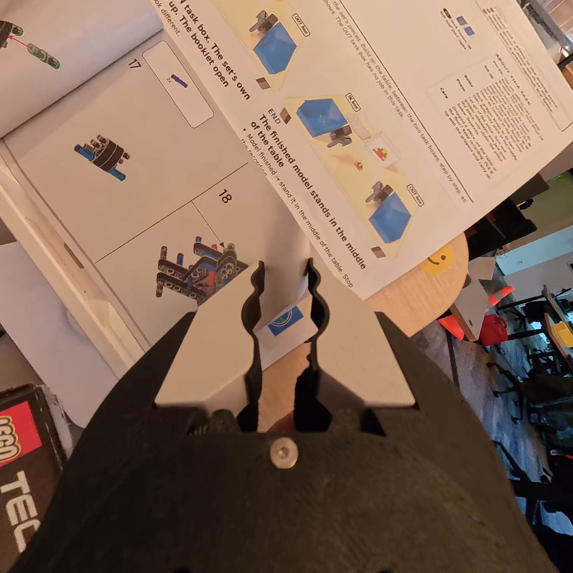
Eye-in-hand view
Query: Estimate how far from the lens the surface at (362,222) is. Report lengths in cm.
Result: The depth is 15.6 cm.
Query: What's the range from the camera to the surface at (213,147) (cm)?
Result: Its depth is about 15.0 cm.
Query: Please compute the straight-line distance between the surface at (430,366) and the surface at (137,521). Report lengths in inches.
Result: About 3.1 in.
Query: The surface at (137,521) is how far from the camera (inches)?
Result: Somewhere near 1.6 in.
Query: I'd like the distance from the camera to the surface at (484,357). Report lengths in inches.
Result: 121.4 in from the camera.
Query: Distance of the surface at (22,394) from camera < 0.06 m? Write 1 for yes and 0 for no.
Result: 0
